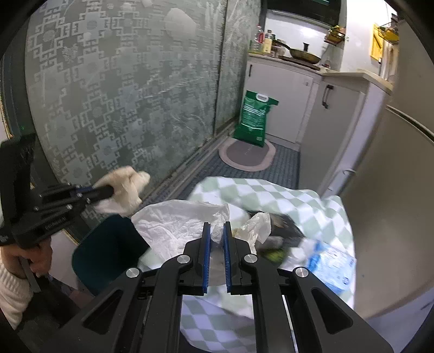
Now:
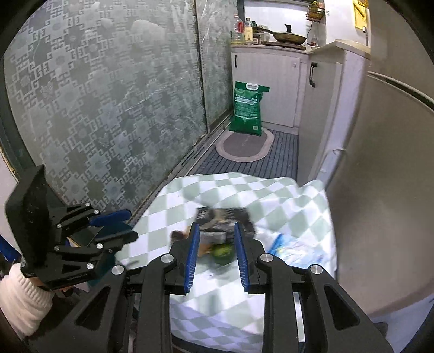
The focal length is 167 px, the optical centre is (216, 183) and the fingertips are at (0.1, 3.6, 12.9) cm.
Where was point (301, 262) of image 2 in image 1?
[340, 267]
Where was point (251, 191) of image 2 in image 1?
[286, 199]
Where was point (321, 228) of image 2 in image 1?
[345, 237]
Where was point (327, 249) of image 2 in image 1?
[352, 256]
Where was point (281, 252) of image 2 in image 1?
[323, 257]
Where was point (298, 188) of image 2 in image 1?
[321, 201]
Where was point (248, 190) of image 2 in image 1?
[282, 198]
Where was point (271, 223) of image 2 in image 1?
[306, 230]
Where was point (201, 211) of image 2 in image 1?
[252, 215]
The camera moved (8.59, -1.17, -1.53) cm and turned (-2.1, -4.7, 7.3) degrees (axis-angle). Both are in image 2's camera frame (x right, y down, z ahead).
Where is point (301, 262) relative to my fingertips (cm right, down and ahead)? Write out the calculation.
In image 1: (340, 267)
Lens distortion: too large to triangulate
Depth ~ 15.8 cm
Right of the camera ~ 9.8 cm
Down from the camera ~ 9.1 cm
Offset = (right, down, depth) - fingertips = (9.8, 9.1, 15.8) - (0.1, 3.6, 12.9) = (9.7, 5.5, 2.9) cm
Would closing now pinch that exact spot? no
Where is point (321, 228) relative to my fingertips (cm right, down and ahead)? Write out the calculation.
In image 1: (345, 237)
Lens distortion: too large to triangulate
Depth ~ 20.2 cm
Right of the camera ~ 15.2 cm
Down from the camera ~ 6.5 cm
Offset = (right, down, depth) - fingertips = (15.2, 6.5, 20.2) - (0.1, 3.6, 12.9) = (15.1, 2.9, 7.3) cm
Would closing now pinch that exact spot? no
